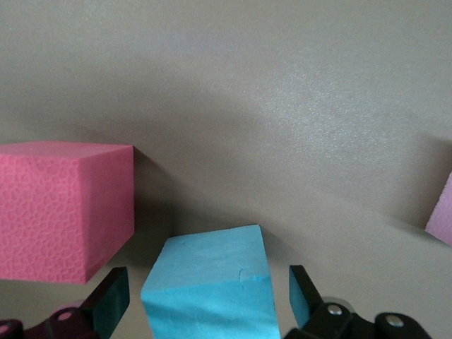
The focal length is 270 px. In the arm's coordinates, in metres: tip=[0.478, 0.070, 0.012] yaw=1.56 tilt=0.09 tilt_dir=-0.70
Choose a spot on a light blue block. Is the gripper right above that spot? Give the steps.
Light blue block: at (208, 289)
Where the gripper would land: (209, 270)
Offset right in the picture ≈ 0.005 m
Offset up in the picture ≈ 0.015 m, after correcting for the viewing angle (in raw pixels, the point is below the landing spot)
Picture right, in the arm's axes = (cos(yaw), sin(yaw)) = (cos(1.56), sin(1.56)) = (0.011, 1.000)
Picture up, in the arm's axes = (-sin(yaw), cos(yaw)) = (-1.000, 0.011)
Move = offset right × picture right + offset up × picture up = 0.005 × (0.011, 1.000) + 0.015 × (-1.000, 0.011) = (-0.015, 0.005) m
New position = tip + move = (0.478, 0.070) + (-0.015, 0.005) = (0.463, 0.075) m
Length of the move = √((-0.015)² + 0.005²) = 0.016 m
Lined up (within 0.02 m)? 0.016 < 0.02, so yes
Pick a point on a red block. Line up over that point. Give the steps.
Red block: at (63, 208)
Where the gripper would land: (209, 270)
Offset right in the picture ≈ -0.056 m
Offset up in the picture ≈ 0.052 m
Picture right, in the arm's axes = (cos(yaw), sin(yaw)) = (cos(1.56), sin(1.56)) = (0.011, 1.000)
Picture up, in the arm's axes = (-sin(yaw), cos(yaw)) = (-1.000, 0.011)
Move = offset right × picture right + offset up × picture up = -0.056 × (0.011, 1.000) + 0.052 × (-1.000, 0.011) = (-0.053, -0.055) m
New position = tip + move = (0.478, 0.070) + (-0.053, -0.055) = (0.425, 0.015) m
Length of the move = √((-0.053)² + (-0.055)²) = 0.076 m
Lined up before the move (within 0.02 m)? 0.076 ≥ 0.02, so no
